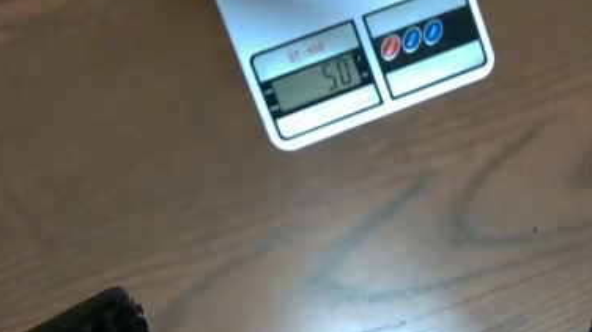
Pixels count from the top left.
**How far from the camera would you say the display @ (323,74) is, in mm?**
312 mm.

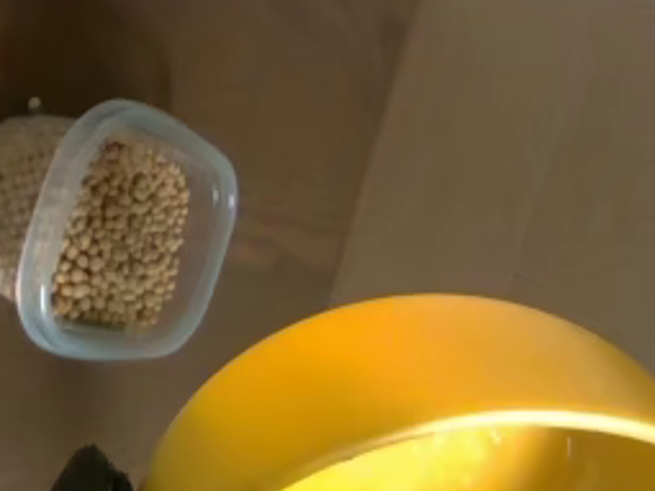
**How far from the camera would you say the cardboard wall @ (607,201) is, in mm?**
834 mm.

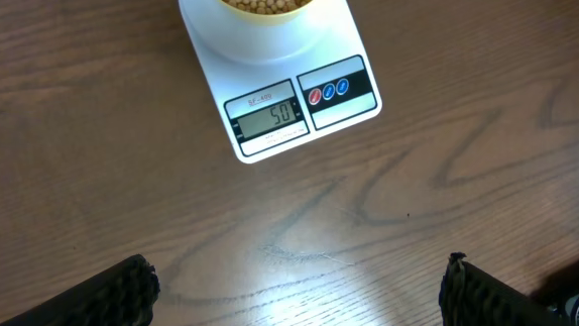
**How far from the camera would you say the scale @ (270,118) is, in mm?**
311 mm.

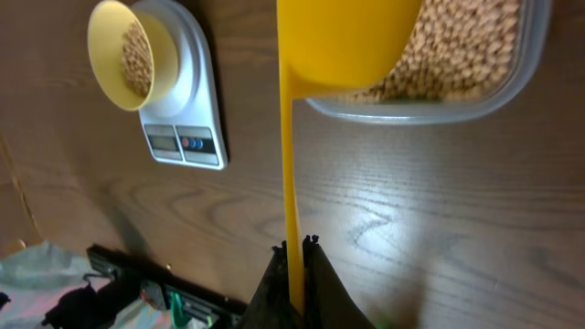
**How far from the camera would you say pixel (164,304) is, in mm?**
587 mm.

